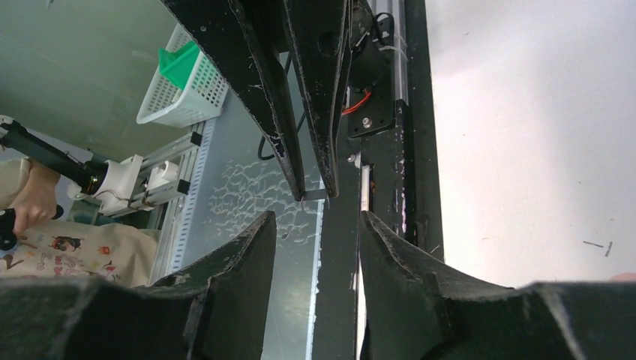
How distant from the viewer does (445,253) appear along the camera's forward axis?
327 millimetres

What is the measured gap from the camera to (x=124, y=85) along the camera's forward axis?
152.8 cm

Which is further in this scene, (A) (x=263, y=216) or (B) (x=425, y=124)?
(B) (x=425, y=124)

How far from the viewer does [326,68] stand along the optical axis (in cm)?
11.7

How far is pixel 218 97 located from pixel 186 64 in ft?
0.34

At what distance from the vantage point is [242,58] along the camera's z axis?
11.2cm

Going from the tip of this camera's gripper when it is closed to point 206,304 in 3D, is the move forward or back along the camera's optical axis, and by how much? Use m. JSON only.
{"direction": "back", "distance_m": 0.097}

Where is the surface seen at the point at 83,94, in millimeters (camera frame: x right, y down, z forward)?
(-1143, -412, 1537)

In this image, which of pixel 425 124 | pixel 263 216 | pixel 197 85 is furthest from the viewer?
pixel 197 85

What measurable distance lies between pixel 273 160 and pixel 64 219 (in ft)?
2.35

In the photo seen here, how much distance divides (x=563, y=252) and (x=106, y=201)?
0.99 meters

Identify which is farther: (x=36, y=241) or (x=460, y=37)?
(x=36, y=241)

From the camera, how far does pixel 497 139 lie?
13.18 inches

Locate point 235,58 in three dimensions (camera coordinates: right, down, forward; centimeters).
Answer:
(-3.0, -4.2, 11.2)

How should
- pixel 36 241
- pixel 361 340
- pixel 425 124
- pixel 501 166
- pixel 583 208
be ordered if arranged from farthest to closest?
pixel 36 241, pixel 425 124, pixel 361 340, pixel 501 166, pixel 583 208

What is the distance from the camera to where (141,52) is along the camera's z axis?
4.668 feet

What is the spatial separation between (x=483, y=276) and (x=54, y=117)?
201.3 cm

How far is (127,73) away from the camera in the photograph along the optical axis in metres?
1.49

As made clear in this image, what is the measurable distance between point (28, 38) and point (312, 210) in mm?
1576

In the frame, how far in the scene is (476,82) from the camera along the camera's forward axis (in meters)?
0.37

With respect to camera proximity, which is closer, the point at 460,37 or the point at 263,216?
the point at 263,216

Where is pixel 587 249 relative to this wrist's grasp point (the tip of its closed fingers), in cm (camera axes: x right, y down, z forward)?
(21.8, 3.9, 10.8)

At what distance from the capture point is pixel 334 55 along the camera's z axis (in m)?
0.11

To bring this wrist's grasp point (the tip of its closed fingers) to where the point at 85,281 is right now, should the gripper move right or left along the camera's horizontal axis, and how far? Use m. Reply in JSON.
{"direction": "left", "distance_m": 0.023}

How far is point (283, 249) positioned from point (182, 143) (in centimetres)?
47.3

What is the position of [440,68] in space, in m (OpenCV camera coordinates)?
(0.154, -0.143, 0.412)

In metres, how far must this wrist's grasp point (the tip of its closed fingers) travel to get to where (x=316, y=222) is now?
0.30
